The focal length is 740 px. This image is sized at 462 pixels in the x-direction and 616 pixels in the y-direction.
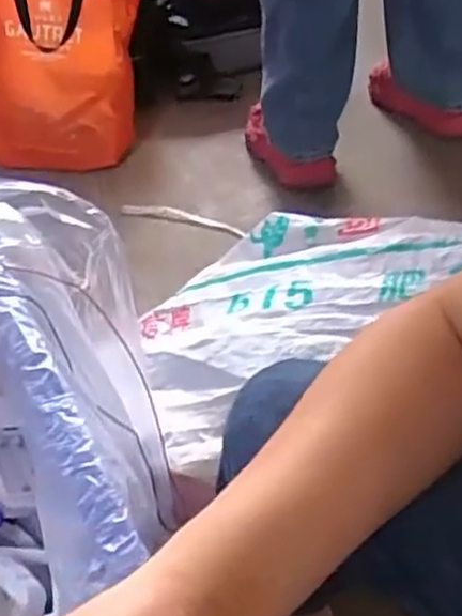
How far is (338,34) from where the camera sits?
125.9 centimetres

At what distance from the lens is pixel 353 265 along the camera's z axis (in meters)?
0.725

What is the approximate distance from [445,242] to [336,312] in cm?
12.3

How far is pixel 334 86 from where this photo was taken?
4.225 ft

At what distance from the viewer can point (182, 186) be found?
1.290m

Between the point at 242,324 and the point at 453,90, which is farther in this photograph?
the point at 453,90

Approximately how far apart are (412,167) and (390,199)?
79 mm

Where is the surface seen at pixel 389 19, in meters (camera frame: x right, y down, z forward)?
(0.300, -0.545, 1.368)

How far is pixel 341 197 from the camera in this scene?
52.87 inches

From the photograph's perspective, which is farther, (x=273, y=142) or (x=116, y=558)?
(x=273, y=142)

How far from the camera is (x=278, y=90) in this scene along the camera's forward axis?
1236 millimetres

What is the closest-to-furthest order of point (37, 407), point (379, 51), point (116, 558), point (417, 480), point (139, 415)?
point (417, 480)
point (116, 558)
point (37, 407)
point (139, 415)
point (379, 51)

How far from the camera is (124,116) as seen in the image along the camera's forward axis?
135.6 cm

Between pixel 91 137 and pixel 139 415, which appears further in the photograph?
pixel 91 137

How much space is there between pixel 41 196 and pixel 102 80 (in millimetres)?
702

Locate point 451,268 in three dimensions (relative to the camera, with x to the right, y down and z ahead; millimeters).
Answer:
(200, -36, 668)

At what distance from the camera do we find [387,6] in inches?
52.95

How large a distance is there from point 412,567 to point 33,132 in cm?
108.2

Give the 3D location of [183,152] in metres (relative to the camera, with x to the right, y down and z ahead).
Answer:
(-0.091, -0.297, 1.399)

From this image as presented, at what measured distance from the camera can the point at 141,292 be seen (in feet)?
3.960

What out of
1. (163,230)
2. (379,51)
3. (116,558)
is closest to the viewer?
(116,558)

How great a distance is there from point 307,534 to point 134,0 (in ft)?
4.051

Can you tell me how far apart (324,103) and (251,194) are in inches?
8.07
